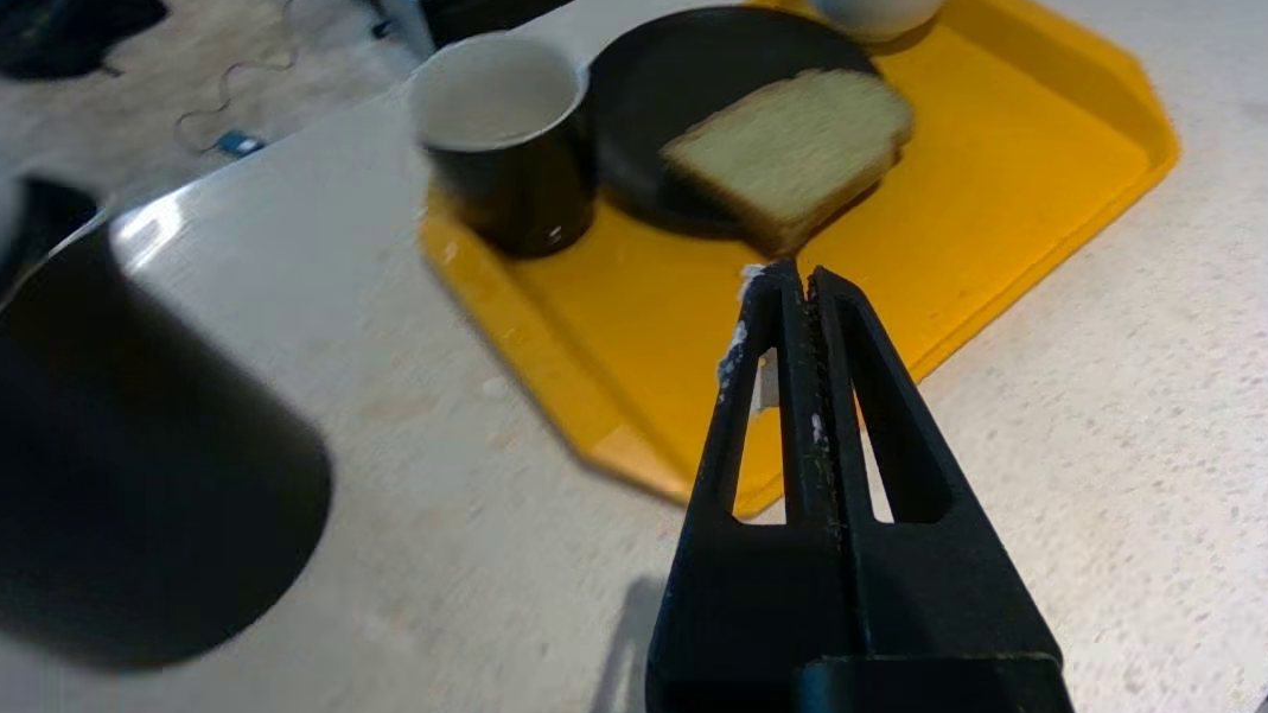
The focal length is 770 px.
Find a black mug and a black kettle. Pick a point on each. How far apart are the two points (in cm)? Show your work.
Black mug: at (502, 87), depth: about 43.3 cm
Black kettle: at (154, 472), depth: about 26.8 cm
Difference across the image: about 19.9 cm
Depth difference = 43.3 - 26.8 = 16.5 cm
Straight-line distance = sqrt(difference across the image^2 + depth difference^2) = sqrt(19.9^2 + 16.5^2) = 25.9 cm
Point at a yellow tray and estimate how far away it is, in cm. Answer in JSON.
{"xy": [1040, 148], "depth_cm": 49.8}
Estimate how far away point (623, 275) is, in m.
0.437
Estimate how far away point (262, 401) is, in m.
0.325
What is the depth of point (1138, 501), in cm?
35.7
